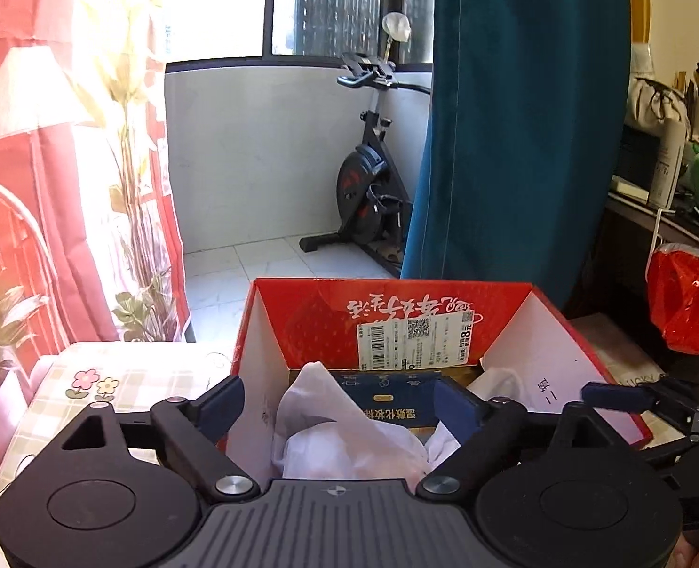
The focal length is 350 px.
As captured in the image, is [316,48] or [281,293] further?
[316,48]

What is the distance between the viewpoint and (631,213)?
1.355 ft

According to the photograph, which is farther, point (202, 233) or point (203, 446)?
point (202, 233)

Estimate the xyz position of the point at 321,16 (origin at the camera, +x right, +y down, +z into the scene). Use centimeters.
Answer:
(-14.6, -156.3, 160.8)

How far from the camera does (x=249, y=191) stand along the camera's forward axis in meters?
1.82

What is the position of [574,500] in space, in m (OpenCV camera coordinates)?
(0.043, 0.040, 0.046)

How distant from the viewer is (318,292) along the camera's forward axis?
1.108ft

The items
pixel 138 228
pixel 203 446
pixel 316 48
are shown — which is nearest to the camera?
pixel 203 446

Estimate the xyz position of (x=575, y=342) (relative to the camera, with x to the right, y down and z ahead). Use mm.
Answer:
(216, 53, 282)

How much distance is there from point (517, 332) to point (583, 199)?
21.7cm

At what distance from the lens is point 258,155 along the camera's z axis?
174.9cm

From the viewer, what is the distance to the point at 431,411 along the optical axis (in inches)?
12.19

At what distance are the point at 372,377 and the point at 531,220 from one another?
0.29m

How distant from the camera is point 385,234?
165.6 centimetres

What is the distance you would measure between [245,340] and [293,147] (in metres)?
1.74

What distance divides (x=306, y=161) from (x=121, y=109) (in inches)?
55.66

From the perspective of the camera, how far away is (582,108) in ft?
1.06

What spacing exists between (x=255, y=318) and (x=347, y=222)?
4.997 ft

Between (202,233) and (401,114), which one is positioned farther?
(202,233)

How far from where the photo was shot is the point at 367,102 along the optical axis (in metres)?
1.78

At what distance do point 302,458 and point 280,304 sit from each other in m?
0.16

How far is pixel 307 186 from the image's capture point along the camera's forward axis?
1.94 m

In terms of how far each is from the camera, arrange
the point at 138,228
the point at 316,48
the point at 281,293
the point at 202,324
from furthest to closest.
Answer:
the point at 316,48
the point at 202,324
the point at 138,228
the point at 281,293
